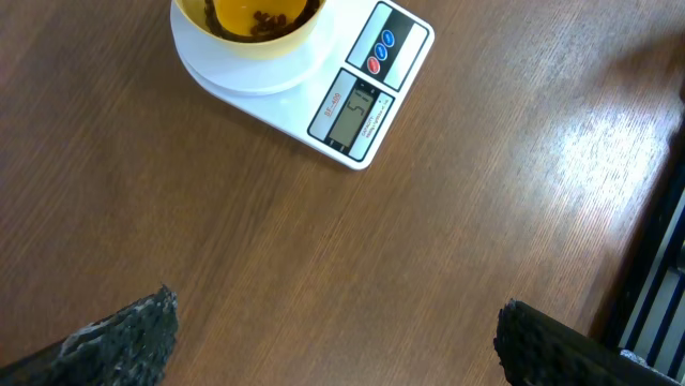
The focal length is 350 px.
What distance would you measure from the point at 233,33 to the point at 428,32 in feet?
0.572

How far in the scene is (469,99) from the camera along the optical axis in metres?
0.330

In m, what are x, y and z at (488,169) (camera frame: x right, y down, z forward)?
(0.136, -0.022, 0.324)

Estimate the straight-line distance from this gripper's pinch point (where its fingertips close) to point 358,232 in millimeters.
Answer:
221

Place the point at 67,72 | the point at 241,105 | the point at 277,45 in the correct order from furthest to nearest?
the point at 67,72, the point at 241,105, the point at 277,45

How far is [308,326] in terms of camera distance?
306mm

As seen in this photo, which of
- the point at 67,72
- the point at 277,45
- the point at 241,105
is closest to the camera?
the point at 277,45

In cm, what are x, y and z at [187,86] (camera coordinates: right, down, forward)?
(-14.6, -10.1, 32.6)

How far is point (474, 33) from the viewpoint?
337 millimetres

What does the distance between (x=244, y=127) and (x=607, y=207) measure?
348 mm

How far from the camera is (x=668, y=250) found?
303 mm

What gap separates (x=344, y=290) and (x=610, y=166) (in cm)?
27.7

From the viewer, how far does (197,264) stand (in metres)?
0.309

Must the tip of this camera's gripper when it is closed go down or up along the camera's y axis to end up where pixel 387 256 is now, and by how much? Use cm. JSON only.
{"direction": "down", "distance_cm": 2.3}

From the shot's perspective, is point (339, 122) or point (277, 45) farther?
point (339, 122)

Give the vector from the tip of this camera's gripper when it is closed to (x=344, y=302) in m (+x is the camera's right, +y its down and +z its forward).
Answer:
(0.002, 0.063, 0.213)

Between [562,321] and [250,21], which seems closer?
[250,21]

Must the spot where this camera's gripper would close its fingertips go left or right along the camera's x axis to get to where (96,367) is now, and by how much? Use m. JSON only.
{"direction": "left", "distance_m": 0.046}

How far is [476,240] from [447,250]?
2.8 centimetres

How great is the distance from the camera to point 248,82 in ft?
0.953

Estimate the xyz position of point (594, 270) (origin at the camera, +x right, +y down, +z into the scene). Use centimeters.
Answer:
(23.1, 7.1, 31.6)

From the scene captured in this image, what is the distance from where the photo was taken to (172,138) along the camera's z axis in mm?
321

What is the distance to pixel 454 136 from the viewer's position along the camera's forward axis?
1.071 ft

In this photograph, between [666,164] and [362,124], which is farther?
[666,164]

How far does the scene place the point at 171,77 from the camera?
32.7 cm

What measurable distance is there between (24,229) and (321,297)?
27.4 cm

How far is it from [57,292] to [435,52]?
41.0 cm
